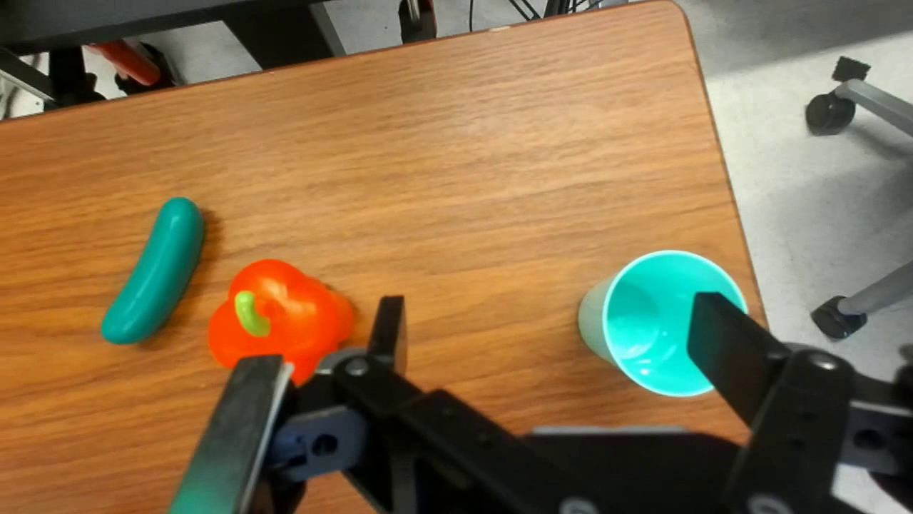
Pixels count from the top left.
| length of the green cucumber located at (152, 275) | 0.069 metres |
| true distance the orange-red pepper located at (282, 318) to the green cucumber located at (152, 275) | 0.082 metres |
| the orange-red pepper located at (282, 318) or the green cucumber located at (152, 275) in front | the orange-red pepper |
